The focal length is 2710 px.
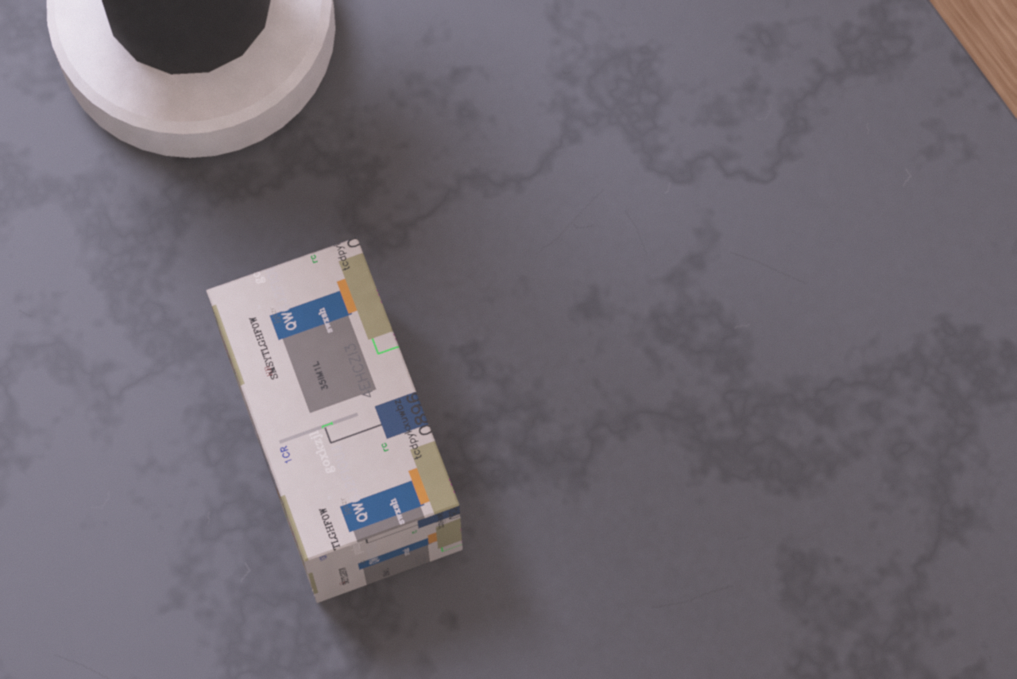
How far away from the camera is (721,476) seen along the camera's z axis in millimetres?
1166

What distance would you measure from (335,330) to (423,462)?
67 mm

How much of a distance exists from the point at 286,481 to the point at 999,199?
35.1 centimetres

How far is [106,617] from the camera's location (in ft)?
3.761

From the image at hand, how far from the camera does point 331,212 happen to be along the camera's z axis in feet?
3.951

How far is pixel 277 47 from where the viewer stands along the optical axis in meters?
1.191

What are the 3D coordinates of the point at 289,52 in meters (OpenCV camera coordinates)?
(-0.096, -0.126, 1.191)

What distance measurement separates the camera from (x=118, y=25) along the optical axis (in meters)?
1.167

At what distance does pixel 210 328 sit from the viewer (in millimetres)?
1187

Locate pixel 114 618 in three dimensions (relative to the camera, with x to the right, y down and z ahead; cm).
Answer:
(-16.7, 11.8, 114.6)

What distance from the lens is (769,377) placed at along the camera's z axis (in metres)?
1.180

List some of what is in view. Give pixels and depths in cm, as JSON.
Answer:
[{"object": "box", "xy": [338, 419], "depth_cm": 109.6}]

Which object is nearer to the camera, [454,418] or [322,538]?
[322,538]

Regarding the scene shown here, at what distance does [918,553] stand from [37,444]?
381 mm

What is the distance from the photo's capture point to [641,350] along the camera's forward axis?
1.184m

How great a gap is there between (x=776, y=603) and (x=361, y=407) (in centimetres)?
19.9

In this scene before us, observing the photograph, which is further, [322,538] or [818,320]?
[818,320]
